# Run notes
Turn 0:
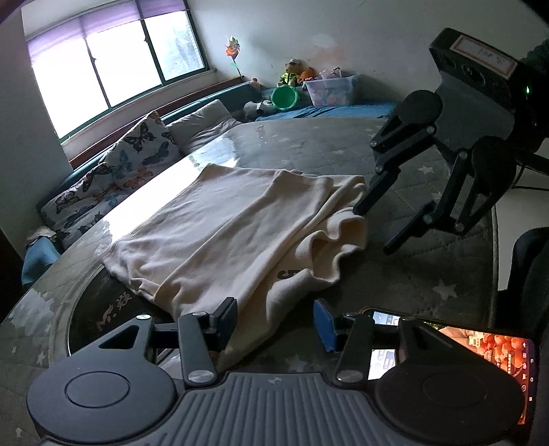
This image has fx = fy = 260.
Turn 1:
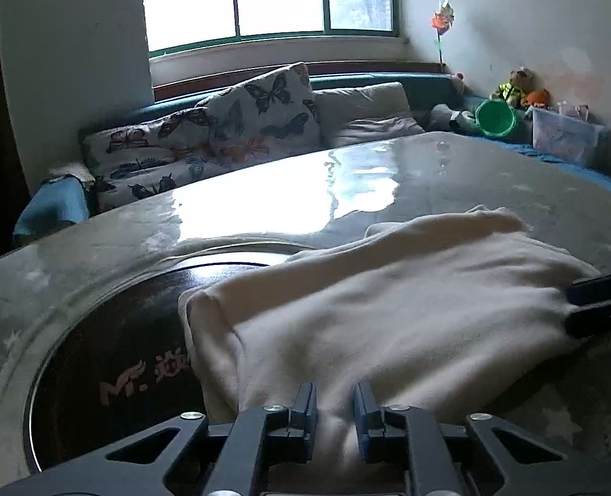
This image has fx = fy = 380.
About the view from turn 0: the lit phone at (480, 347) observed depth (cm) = 12.2
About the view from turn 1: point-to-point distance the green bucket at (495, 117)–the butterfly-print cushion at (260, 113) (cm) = 137.6
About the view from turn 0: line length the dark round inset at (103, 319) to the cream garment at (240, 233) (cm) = 20.9
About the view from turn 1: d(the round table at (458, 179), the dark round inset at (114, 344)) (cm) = 43.1
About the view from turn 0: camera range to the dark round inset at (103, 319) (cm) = 26.0
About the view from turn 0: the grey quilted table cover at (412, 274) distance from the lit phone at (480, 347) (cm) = 9.0
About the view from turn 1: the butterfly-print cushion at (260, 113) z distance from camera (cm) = 178.1
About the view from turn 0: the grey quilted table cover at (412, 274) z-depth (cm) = 19.6
